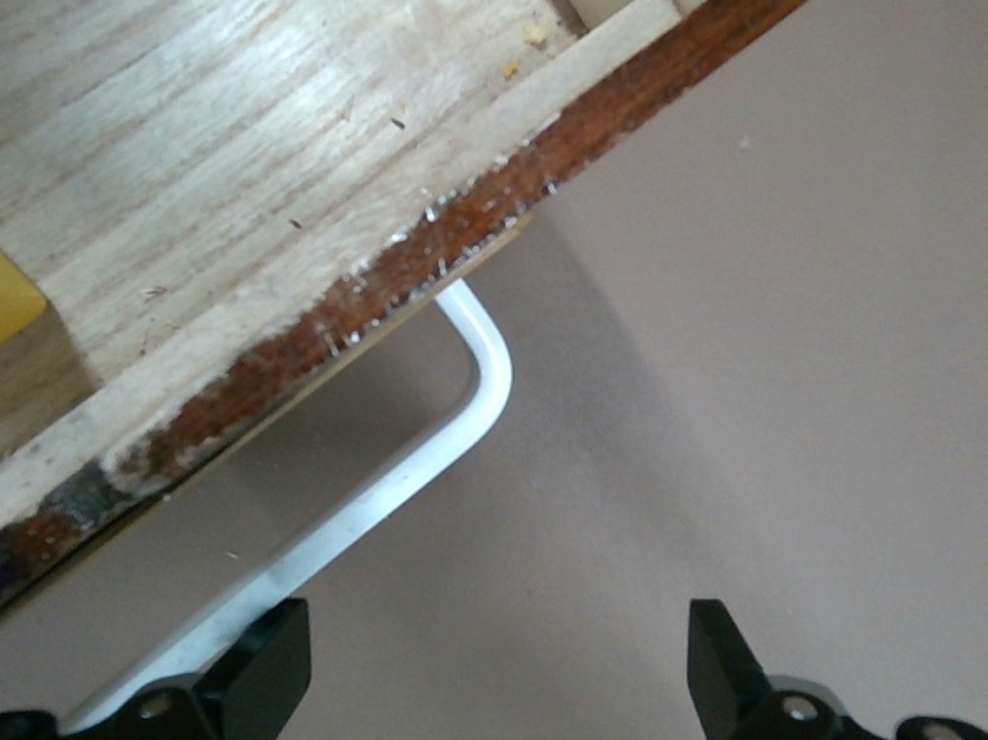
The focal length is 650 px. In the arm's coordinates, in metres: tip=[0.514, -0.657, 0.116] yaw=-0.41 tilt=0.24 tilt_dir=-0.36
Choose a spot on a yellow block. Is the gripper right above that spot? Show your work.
Yellow block: pixel (20, 302)
Spot straight below the gripper: (447, 510)
Gap right in the picture: about -0.147 m
Gap up in the picture: about 0.091 m
Picture right, in the arm's axes = (cos(yaw), sin(yaw)) = (cos(-0.41), sin(-0.41)) = (0.917, -0.399)
Picture up, in the arm's axes = (-sin(yaw), cos(yaw)) = (0.399, 0.917)
Move = gap right * picture right + gap up * picture up = -0.147 * (0.917, -0.399) + 0.091 * (0.399, 0.917) = (-0.098, 0.142) m
Goal = tip + move = (0.514, -0.657) + (-0.098, 0.142) = (0.416, -0.515) m
Distance to move = sqrt((-0.098)^2 + 0.142^2) = 0.173 m
Lined up (within 0.02 m)? 0.173 >= 0.02, so no
